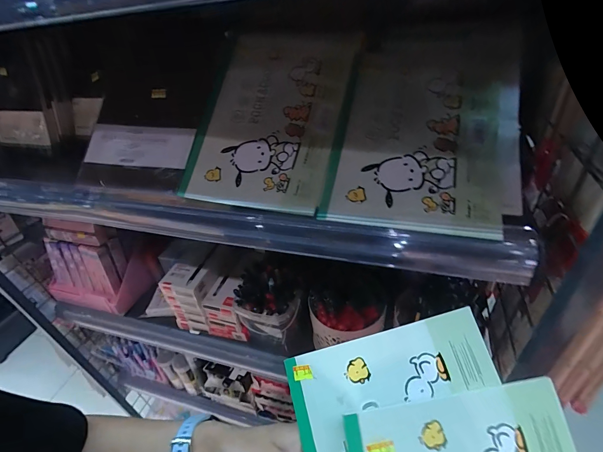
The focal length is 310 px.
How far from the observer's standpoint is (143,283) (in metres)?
0.716

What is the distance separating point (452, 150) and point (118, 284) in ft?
2.269

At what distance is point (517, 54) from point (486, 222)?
228 millimetres

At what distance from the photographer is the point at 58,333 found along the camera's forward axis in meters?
0.751

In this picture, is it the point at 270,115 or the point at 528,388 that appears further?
the point at 270,115

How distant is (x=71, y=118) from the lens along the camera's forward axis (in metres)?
0.589

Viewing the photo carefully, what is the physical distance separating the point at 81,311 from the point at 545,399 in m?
0.832

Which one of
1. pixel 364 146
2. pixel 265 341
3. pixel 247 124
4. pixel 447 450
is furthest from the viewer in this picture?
pixel 265 341

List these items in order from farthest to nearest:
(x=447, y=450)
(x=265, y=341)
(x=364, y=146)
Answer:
(x=265, y=341)
(x=364, y=146)
(x=447, y=450)

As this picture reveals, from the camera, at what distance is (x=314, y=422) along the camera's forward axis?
0.879 ft

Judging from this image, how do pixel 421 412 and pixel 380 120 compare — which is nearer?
pixel 421 412

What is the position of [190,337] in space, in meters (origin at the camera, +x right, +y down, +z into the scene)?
(-0.225, 0.227, 0.629)

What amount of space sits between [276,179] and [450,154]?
0.200 meters

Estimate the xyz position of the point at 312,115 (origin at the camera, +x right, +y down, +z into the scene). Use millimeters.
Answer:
(14, -143, 402)

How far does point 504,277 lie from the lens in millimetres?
295

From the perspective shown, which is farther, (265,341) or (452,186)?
(265,341)

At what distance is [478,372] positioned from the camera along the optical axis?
263 millimetres

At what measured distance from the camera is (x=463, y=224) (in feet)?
0.994

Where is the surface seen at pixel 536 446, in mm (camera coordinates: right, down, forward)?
(187, 176, 246)

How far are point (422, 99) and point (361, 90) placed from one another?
77 mm

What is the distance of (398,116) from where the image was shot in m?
0.382

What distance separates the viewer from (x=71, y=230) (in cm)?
63.2

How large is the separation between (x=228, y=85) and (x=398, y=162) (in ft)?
0.822
